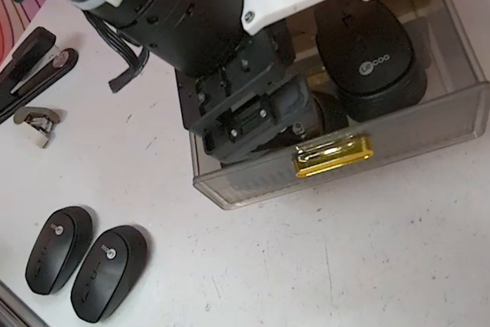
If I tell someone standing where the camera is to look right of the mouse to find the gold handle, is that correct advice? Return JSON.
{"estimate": "yes"}

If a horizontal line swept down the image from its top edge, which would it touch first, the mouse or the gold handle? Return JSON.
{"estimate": "the gold handle"}

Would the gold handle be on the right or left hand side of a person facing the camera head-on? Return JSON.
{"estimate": "left"}

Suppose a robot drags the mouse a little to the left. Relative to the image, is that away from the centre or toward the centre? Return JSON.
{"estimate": "away from the centre"}

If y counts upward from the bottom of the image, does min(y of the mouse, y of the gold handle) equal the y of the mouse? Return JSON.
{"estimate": "yes"}

